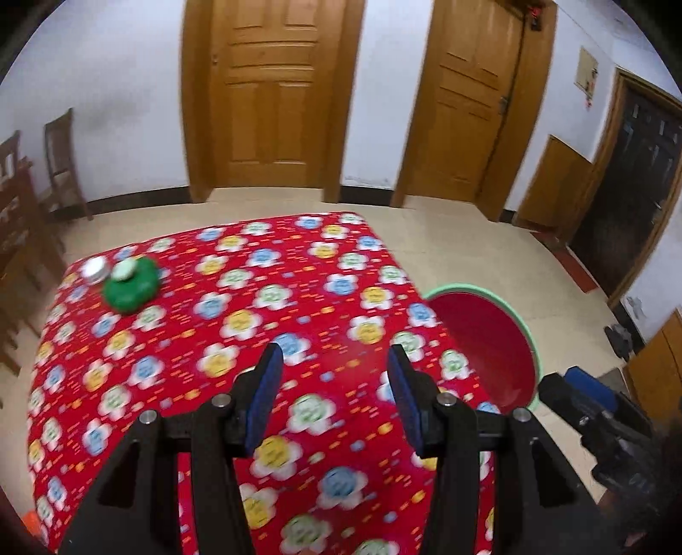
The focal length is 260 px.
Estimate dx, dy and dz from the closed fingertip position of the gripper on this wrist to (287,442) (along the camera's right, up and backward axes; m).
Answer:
(-0.042, -0.098, -0.055)

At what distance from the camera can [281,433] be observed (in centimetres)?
19.2

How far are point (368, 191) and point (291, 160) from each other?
0.557 metres

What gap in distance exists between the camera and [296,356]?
0.818 ft

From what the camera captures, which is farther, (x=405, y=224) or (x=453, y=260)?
(x=405, y=224)

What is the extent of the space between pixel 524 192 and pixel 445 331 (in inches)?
82.57

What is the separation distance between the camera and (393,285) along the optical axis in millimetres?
336

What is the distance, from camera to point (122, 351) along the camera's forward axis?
0.704ft

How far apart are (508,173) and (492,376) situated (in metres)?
1.849

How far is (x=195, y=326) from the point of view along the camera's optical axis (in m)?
0.257

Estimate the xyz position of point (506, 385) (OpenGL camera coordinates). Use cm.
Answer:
(28.6, -17.5, -35.5)

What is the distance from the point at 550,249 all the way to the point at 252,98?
2538 millimetres

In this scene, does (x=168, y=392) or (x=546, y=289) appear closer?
(x=168, y=392)

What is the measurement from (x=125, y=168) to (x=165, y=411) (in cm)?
183.9

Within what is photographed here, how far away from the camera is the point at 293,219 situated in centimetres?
42.7

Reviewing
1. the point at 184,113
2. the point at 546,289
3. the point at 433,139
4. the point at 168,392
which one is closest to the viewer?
the point at 168,392

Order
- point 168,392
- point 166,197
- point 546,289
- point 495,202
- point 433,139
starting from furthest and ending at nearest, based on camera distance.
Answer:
point 495,202
point 433,139
point 166,197
point 546,289
point 168,392

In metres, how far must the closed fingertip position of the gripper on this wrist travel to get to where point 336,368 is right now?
0.124

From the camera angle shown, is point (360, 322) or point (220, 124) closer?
point (360, 322)

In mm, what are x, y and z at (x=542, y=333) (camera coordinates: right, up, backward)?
(1053, -264, -1033)

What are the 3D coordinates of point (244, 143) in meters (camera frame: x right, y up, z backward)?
(-0.613, 0.902, -1.462)

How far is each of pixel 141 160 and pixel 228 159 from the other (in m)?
0.619

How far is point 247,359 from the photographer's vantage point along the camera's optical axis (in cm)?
23.9

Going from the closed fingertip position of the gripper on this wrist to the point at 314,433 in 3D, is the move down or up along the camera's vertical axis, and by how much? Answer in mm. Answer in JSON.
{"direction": "down", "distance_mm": 93}

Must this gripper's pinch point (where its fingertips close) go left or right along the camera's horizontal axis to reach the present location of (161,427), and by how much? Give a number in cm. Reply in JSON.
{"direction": "left", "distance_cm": 5.4}

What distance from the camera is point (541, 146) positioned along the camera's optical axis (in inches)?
52.67

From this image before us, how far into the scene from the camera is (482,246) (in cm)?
151.6
